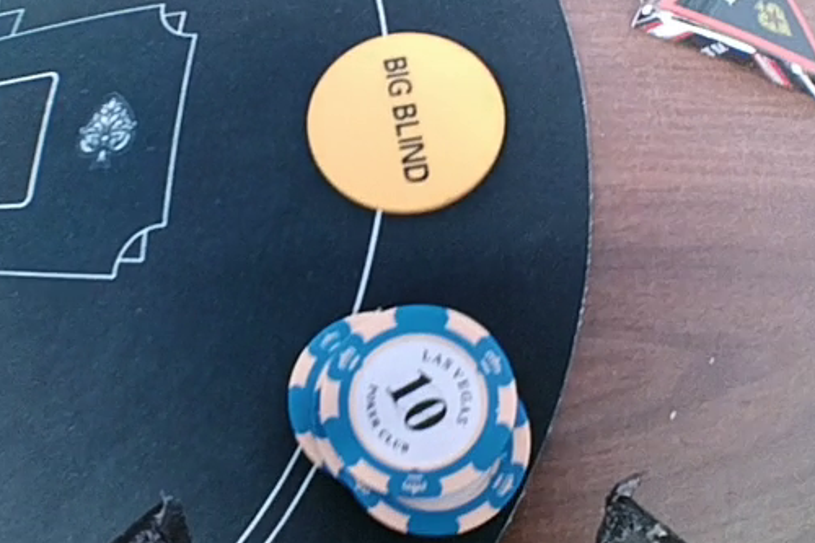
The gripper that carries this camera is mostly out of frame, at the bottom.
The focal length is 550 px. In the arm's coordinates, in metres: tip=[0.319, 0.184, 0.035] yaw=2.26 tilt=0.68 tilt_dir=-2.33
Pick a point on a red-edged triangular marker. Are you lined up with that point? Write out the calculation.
Red-edged triangular marker: pixel (729, 7)
Spot straight below the gripper: (400, 519)
Error right in the image ≈ 0.099 m
Error up in the image ≈ 0.125 m
Image right, in the arm's axes = (cos(yaw), sin(yaw)) = (cos(2.26), sin(2.26)) = (-0.636, 0.772)
Image up, in the arm's axes = (-sin(yaw), cos(yaw)) = (-0.772, -0.636)
Move = error right × image right + error up × image up = 0.099 × (-0.636, 0.772) + 0.125 × (-0.772, -0.636) = (-0.159, -0.003) m
Target = tip + move = (0.319, 0.184) + (-0.159, -0.003) = (0.160, 0.181) m
Distance to move = √((-0.159)² + (-0.003)²) = 0.159 m
Lined up (within 0.02 m)? 0.159 ≥ 0.02, so no
